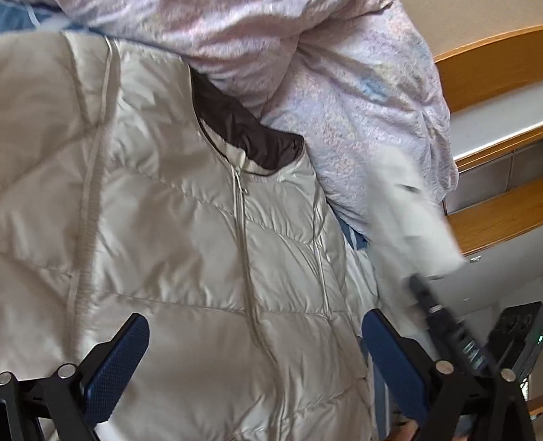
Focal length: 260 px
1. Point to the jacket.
(181, 261)
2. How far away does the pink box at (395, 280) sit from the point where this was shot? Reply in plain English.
I can't find the pink box in this picture.
